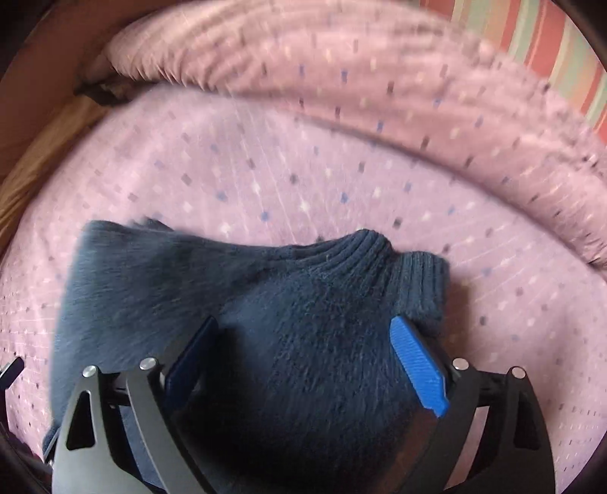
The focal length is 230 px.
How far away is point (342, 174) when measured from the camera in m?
0.226

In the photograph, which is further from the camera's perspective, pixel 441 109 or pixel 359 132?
pixel 359 132

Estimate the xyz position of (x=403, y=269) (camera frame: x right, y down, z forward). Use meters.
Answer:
(0.067, 0.013, 0.148)

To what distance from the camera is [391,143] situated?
23.7 centimetres

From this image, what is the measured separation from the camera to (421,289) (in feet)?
0.436

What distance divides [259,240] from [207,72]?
303 millimetres

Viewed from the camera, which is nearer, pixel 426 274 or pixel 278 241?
pixel 426 274

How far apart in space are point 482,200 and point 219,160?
311mm

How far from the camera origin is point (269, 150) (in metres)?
0.248

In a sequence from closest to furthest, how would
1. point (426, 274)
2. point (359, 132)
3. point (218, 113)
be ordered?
point (426, 274), point (359, 132), point (218, 113)

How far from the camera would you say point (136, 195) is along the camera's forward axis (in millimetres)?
223

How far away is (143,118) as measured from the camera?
0.317m

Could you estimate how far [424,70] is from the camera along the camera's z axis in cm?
17.6

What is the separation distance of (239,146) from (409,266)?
0.224m

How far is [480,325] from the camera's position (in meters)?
0.148

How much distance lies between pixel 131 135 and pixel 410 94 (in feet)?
1.420

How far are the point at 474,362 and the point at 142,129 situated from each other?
21.28 inches

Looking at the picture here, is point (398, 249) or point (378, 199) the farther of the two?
point (378, 199)

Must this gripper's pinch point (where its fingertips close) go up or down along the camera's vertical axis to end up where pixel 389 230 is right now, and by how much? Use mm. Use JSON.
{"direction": "up", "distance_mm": 53}

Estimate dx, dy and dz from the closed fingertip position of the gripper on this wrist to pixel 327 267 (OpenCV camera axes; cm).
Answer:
(1.3, -2.6, 0.7)

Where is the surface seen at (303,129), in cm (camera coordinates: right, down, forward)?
(0.0, -15.1, 26.7)

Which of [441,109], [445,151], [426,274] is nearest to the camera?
[426,274]

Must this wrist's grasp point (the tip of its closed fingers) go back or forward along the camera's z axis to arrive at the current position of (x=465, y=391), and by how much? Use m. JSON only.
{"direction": "back", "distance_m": 0.078}

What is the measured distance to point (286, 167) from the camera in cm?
23.3

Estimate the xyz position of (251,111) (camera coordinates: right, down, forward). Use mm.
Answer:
(-75, -200, 291)

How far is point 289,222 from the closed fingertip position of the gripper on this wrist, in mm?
93

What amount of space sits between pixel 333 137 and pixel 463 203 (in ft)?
0.555
